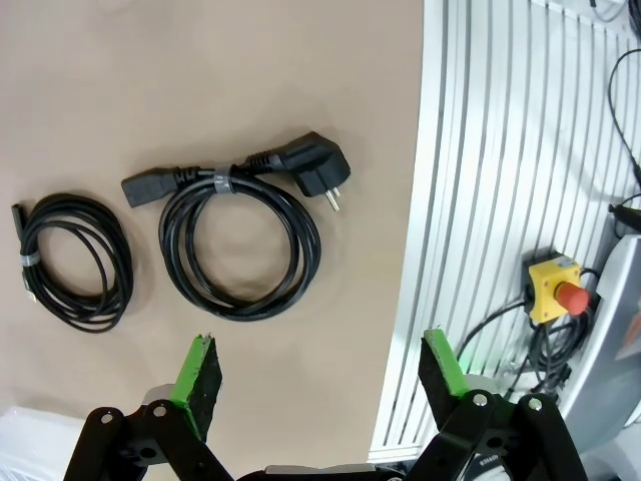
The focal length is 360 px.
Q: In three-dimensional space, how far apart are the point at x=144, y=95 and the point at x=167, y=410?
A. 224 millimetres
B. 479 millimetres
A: A
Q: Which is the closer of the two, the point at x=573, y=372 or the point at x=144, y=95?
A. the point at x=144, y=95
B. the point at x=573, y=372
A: A
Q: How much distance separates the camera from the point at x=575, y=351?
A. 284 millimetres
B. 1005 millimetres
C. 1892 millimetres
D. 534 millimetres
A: D
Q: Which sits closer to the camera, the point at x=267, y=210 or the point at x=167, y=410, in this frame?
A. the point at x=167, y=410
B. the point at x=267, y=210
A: A
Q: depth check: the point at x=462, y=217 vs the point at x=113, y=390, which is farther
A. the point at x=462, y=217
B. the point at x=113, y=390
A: A
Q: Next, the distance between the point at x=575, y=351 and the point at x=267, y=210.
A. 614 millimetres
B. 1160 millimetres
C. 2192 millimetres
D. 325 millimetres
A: A
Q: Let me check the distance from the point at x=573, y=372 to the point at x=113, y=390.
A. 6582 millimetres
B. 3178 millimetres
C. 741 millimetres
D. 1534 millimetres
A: C
